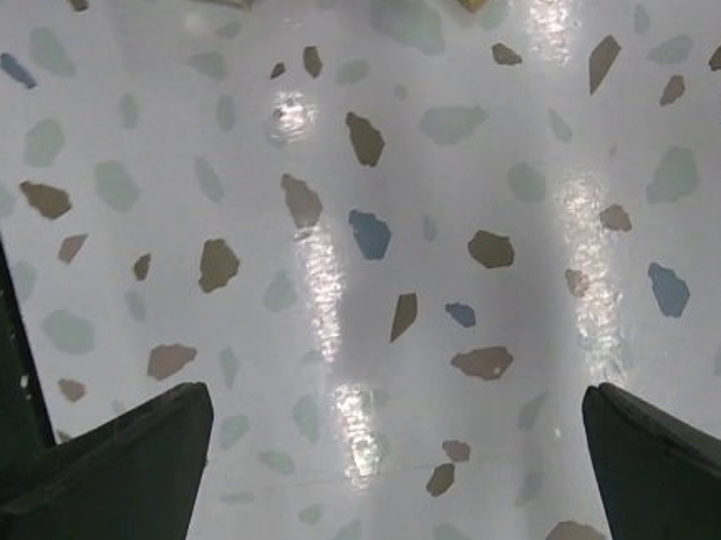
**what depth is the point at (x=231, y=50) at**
0.232m

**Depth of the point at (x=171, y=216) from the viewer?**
0.240m

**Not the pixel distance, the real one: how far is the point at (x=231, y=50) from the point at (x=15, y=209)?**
0.100m

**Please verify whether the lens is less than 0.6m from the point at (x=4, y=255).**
yes

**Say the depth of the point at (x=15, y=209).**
0.250m

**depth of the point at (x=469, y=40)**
0.218m

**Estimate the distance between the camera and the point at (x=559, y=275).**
0.218m

